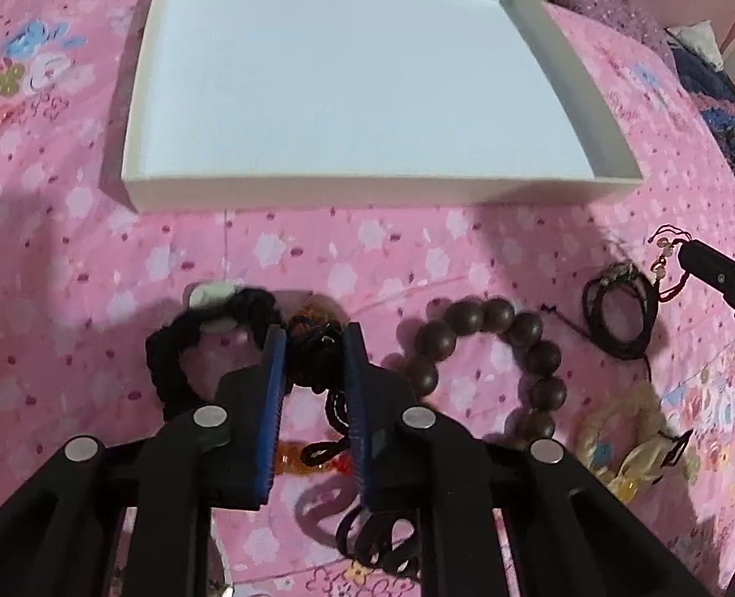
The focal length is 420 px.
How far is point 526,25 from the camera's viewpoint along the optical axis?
31.7 cm

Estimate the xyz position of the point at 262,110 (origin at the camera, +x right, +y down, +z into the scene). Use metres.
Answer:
(-0.058, -0.106, 0.215)

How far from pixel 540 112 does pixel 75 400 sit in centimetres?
35.2

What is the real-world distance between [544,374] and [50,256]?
0.26 meters

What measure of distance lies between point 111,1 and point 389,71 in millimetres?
216

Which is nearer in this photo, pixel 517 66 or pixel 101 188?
pixel 101 188

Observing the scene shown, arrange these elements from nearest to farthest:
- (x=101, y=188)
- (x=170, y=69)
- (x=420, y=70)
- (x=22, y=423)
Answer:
(x=22, y=423)
(x=101, y=188)
(x=170, y=69)
(x=420, y=70)

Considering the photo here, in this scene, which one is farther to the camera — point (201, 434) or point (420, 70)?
point (420, 70)

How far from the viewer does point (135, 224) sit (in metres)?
0.18

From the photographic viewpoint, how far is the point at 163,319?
0.560 ft

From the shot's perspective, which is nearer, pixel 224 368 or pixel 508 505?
pixel 508 505

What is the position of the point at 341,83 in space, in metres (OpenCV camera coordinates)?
(-0.014, -0.132, 0.237)

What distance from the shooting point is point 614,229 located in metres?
0.27

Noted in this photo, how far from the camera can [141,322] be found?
0.548ft

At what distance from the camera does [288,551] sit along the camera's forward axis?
0.16 metres

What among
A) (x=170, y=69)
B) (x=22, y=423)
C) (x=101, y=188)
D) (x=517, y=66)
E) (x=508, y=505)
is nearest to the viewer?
(x=508, y=505)

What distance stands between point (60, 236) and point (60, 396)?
78mm

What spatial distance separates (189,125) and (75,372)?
5.62 inches

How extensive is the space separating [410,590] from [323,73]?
0.29 metres

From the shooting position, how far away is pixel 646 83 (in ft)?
1.21

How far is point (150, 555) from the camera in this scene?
46 millimetres

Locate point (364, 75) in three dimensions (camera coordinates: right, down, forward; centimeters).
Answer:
(0.1, -14.3, 24.4)

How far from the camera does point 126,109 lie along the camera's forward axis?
0.624 feet
